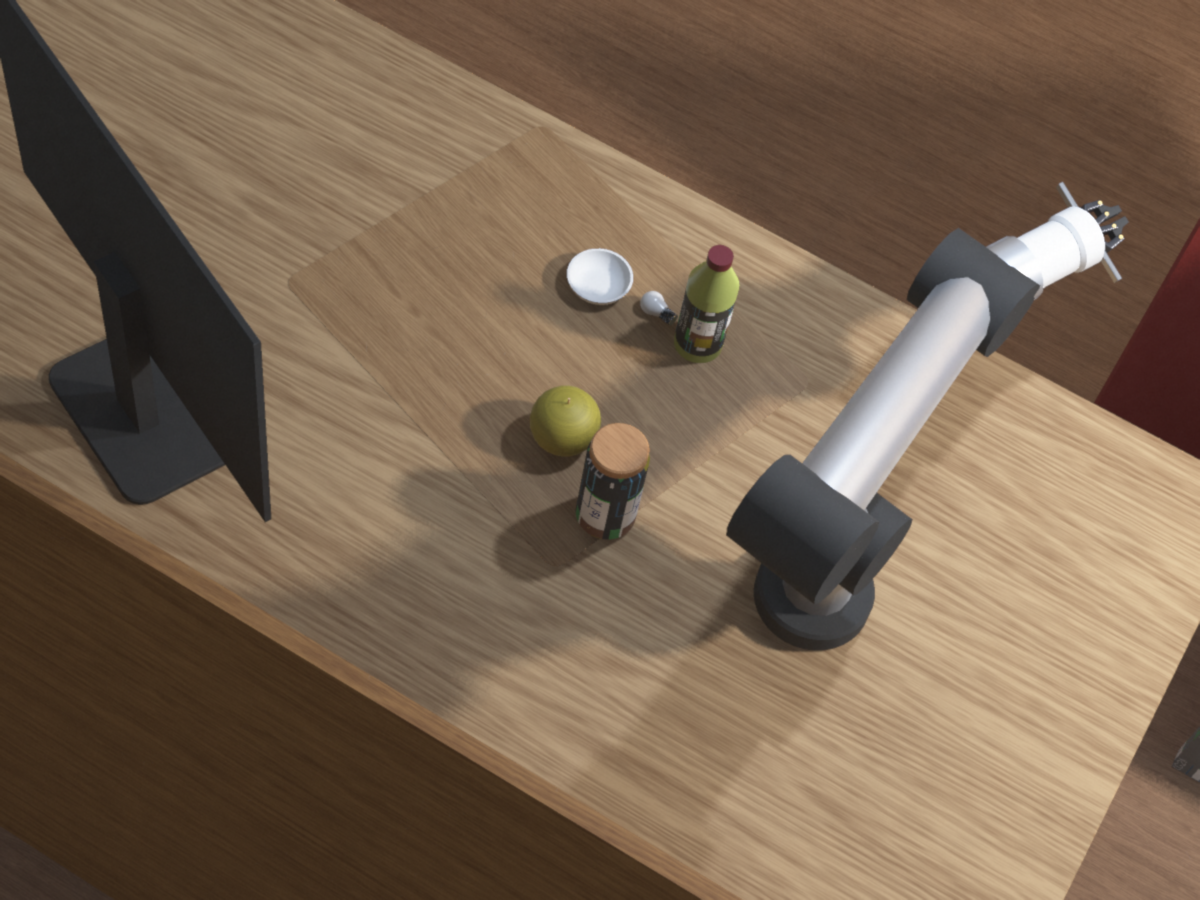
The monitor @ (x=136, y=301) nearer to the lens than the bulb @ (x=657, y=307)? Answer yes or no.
Yes
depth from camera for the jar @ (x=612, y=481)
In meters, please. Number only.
2.29
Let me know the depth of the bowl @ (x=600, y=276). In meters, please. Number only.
2.59
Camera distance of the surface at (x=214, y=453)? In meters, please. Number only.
2.40
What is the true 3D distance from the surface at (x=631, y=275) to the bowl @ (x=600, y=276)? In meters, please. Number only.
0.04
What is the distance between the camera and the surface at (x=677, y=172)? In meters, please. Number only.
3.88
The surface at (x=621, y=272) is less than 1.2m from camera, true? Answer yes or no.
No
